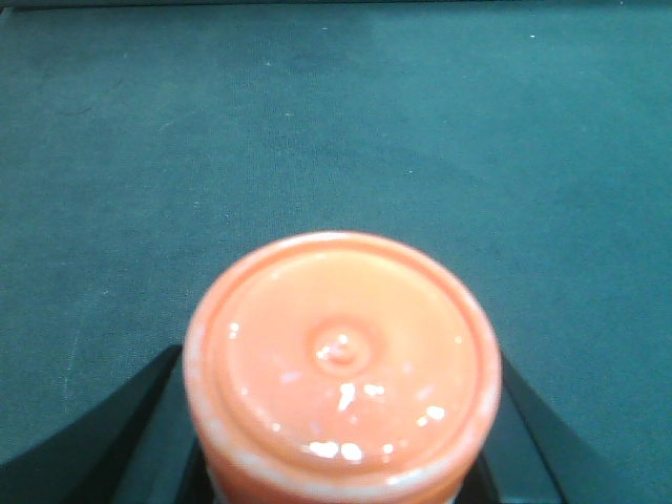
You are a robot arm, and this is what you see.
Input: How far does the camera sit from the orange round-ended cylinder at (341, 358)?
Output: 8.0 cm, roughly.
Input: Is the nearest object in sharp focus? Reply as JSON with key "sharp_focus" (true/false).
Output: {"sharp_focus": false}
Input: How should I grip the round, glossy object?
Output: Close the gripper gently around its sides, since its shiny surface may be slippery.
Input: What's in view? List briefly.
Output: glossy orange round object, dark gripper fingers, dark teal surface
